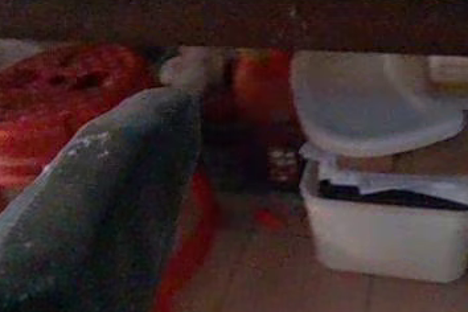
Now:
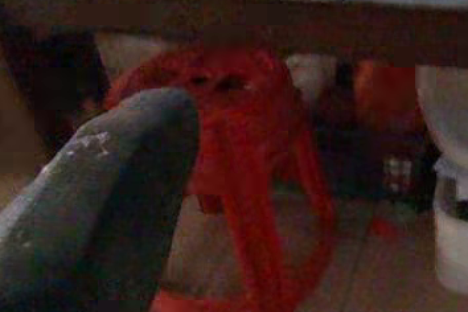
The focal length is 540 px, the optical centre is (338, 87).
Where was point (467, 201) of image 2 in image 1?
[327, 180]
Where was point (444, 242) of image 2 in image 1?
[315, 222]
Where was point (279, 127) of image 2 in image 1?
hidden
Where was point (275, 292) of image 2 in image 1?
hidden
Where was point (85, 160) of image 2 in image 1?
on the gripper
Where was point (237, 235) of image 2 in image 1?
hidden
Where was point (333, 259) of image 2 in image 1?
[220, 249]
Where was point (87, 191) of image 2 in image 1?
on the gripper
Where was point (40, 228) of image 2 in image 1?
on the gripper
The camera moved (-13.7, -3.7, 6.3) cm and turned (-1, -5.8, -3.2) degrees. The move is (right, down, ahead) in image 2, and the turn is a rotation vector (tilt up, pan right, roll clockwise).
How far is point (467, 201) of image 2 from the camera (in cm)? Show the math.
Same point in image 1: (327, 180)
Lens distortion: small
Corrected for the turn = (327, 180) rotated by (1, 5.8, 3.2) degrees = (377, 171)
Shift in x = 377 - 467 = -90 px
Pixels from centre = 377 - 338 = 39 px
Depth = (focal length * move right - pixels from centre * move ahead) / shift = (540 * (-13.7) - 39 * 6.3) / (-90) = (-7398 - 245.7) / (-90) = -7643.7 / (-90) = 84.9 cm
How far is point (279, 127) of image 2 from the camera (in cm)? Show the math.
Same point in image 1: hidden, so can't triangulate
Depth: about 79.4 cm
